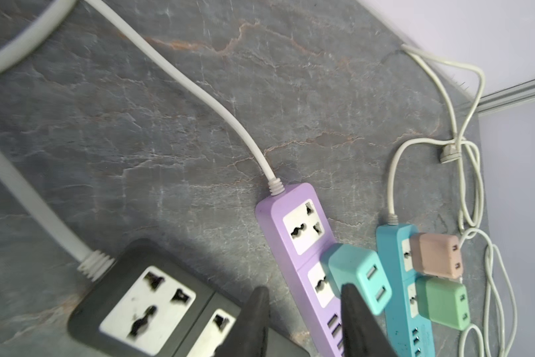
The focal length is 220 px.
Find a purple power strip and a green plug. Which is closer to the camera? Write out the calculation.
Purple power strip: at (275, 210), depth ≈ 18.0 cm
Green plug: at (441, 295), depth ≈ 24.8 cm
Comparison: 18.0 < 24.8
Answer: purple power strip
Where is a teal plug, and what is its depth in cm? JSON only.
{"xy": [353, 265], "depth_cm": 16.6}
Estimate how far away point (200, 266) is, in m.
0.171
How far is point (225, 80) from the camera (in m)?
0.202
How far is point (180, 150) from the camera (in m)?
0.174
